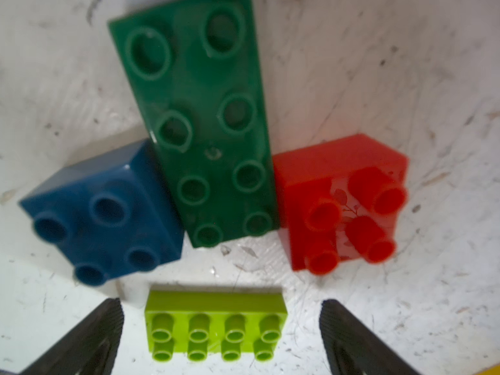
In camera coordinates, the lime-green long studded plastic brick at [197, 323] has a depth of 0.092 m.
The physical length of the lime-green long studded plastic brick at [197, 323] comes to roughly 0.060 m.
